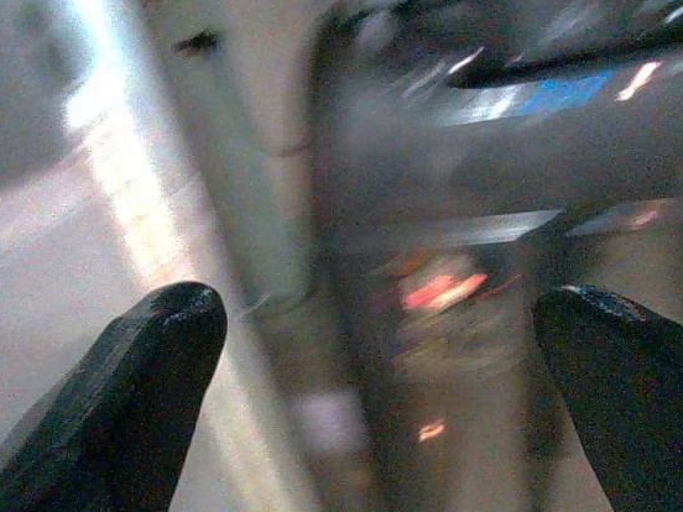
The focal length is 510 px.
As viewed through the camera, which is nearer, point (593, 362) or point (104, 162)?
point (593, 362)

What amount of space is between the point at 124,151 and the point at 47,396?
0.141 meters

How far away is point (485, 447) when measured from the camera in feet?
0.787

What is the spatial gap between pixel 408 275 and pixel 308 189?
0.053 metres

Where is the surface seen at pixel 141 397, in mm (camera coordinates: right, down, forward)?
(-27, 19, 67)

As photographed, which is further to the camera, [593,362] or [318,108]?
[318,108]

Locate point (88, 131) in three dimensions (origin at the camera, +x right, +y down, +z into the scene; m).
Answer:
(-0.090, -0.044, 0.178)

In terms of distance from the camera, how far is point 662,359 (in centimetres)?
6.8

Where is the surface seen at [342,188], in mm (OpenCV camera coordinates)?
(0, -26, 199)

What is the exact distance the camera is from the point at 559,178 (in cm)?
17.8

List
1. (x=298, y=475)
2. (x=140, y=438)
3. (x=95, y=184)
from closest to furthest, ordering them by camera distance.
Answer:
(x=140, y=438)
(x=95, y=184)
(x=298, y=475)

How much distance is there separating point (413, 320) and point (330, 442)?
96mm

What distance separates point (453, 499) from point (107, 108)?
0.806 feet

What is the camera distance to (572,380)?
0.299 feet

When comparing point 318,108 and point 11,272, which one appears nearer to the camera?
point 11,272

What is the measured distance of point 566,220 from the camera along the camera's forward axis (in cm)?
18.3

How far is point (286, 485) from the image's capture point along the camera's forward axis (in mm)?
272

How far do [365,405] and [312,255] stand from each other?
0.272 feet

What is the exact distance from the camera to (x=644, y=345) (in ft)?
0.235

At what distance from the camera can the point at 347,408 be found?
0.819 feet

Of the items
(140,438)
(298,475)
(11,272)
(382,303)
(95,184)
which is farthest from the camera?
(298,475)

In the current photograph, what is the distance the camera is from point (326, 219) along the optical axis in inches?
8.06

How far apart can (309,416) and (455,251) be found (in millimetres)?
123
